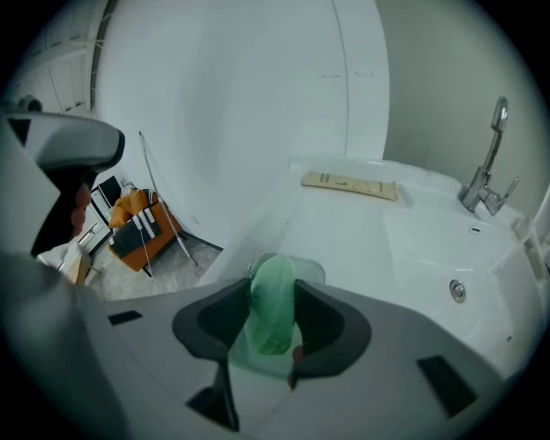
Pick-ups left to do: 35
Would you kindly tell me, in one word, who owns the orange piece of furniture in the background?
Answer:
Unknown
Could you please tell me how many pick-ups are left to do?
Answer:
35 pick-ups
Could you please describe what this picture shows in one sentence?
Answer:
A gripper holds a pale green object near a white basin with a chrome tap and a long beige item on its ledge, while an orange piece of furniture with dark and orange items on it stands in the background on the left.
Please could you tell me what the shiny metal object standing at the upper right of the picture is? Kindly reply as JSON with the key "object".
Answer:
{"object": "tap"}
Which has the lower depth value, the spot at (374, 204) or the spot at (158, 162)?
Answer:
the spot at (374, 204)
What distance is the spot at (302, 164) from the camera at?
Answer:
Depth: 31.3 centimeters.
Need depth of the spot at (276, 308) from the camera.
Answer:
It's roughly 8.3 centimeters from the lens.
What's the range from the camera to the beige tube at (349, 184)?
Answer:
I'd say 24.2 centimeters.
